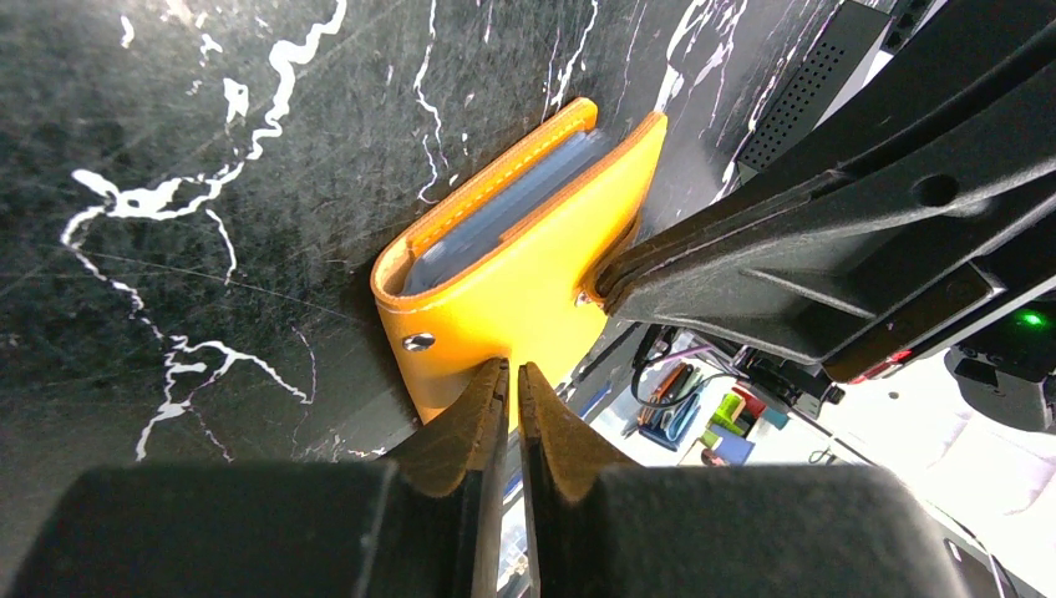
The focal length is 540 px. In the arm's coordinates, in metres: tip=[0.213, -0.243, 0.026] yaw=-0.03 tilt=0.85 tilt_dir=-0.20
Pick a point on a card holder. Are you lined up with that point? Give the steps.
Card holder: pixel (507, 310)
Spot straight below the gripper: (465, 332)
Gap right in the image ~ 0.000 m
Gap up in the image ~ 0.029 m
Image right, in the arm's axes = (cos(yaw), sin(yaw)) = (cos(-0.03), sin(-0.03)) = (1.000, -0.030)
Image up, in the arm's axes = (-sin(yaw), cos(yaw)) = (0.030, 1.000)
Move = gap right * image right + gap up * image up = 0.000 * (1.000, -0.030) + 0.029 * (0.030, 1.000) = (0.001, 0.029) m
New position = tip + move = (0.213, -0.243) + (0.001, 0.029) = (0.214, -0.214) m
Distance to move = sqrt(0.001**2 + 0.029**2) = 0.029 m
Lined up (within 0.02 m)? 0.029 >= 0.02, so no
